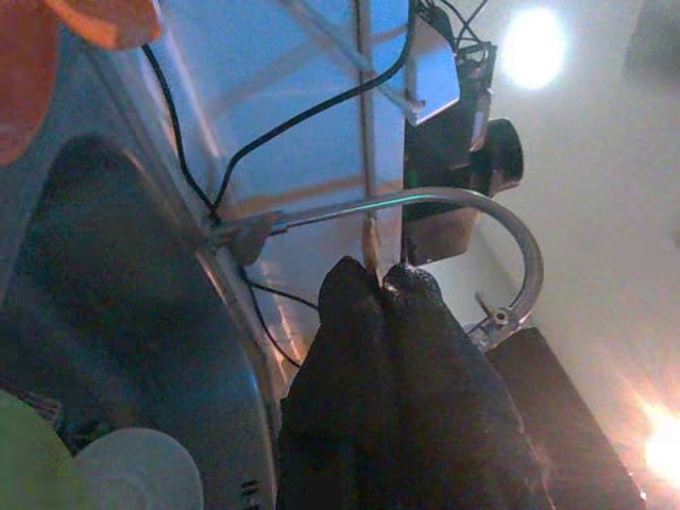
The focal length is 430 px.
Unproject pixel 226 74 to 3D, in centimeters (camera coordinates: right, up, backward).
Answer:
(-10.3, 16.3, -38.4)

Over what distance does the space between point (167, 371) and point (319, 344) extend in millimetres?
487

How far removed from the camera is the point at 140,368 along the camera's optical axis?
48.1 cm

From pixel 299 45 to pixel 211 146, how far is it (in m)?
0.13

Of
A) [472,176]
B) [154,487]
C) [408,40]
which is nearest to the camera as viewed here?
[408,40]

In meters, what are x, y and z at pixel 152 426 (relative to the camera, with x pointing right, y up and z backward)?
(-0.214, -0.191, -0.485)

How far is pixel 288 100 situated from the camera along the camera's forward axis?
1.343 feet

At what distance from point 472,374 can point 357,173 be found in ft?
1.48

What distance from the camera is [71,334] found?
403 mm

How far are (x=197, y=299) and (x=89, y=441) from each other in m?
0.17

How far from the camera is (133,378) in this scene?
47.6 centimetres

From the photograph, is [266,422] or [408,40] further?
[266,422]

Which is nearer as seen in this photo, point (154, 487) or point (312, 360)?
point (312, 360)

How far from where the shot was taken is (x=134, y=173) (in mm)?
322

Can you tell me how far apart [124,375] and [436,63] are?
1.480 feet

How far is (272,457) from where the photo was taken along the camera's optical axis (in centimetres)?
53.5

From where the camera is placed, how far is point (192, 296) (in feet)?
1.53

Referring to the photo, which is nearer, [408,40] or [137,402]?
[408,40]

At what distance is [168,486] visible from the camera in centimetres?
47.7

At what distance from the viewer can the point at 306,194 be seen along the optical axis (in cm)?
51.3

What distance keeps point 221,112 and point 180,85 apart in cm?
4.5

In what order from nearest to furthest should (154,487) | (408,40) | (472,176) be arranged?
(408,40) → (154,487) → (472,176)

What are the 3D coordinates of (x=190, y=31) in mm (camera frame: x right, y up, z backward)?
(-124, 185, -351)
